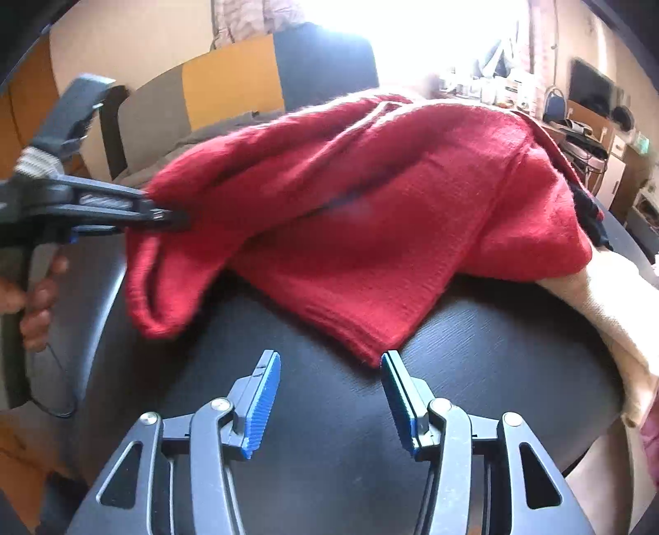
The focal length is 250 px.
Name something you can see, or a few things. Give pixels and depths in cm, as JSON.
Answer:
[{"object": "knit cuff", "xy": [365, 340], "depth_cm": 14.9}]

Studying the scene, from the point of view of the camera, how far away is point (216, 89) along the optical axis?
621 mm

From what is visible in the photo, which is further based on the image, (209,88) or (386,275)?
(209,88)

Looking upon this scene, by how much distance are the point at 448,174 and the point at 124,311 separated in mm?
318

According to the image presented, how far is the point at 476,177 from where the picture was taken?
154 millimetres

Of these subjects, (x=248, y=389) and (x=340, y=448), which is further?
(x=340, y=448)

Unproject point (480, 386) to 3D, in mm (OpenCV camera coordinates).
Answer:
(92, 60, 125)

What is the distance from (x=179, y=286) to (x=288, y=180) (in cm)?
10.6

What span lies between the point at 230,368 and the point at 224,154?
0.142 metres

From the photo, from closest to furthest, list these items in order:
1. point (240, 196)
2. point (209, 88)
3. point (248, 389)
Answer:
point (248, 389), point (240, 196), point (209, 88)

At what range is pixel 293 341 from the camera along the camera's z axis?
0.161 metres

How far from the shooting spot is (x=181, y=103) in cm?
62.3

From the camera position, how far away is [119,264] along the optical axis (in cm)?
25.0

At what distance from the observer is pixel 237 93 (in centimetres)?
64.5

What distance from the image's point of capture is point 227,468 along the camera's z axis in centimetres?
5.0

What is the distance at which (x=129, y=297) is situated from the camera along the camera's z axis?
5.15 inches

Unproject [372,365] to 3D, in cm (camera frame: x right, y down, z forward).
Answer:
(2.6, 4.6, 14.4)

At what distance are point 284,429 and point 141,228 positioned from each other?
0.149 metres
